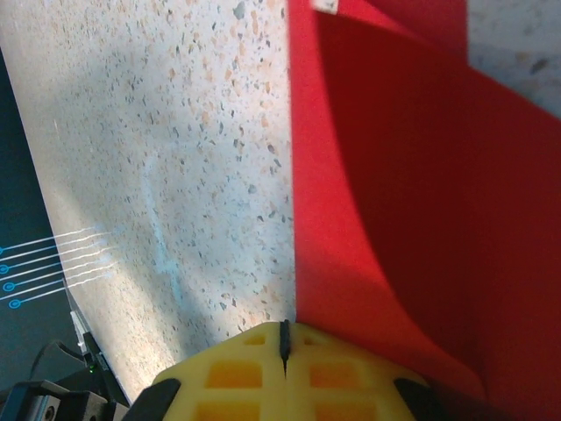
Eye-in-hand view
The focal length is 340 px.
### Report the depth difference of point (70, 80) with respect to point (246, 29). Measure in meters. Leave out the unit.
0.15

### Report the depth difference of point (110, 55) with respect to point (294, 62). Measure in meters. Leave out the unit.
0.09

### What's the 3D distance point (312, 201) to the paper @ (394, 219)? Measure in meters. Leave out the unit.
0.02

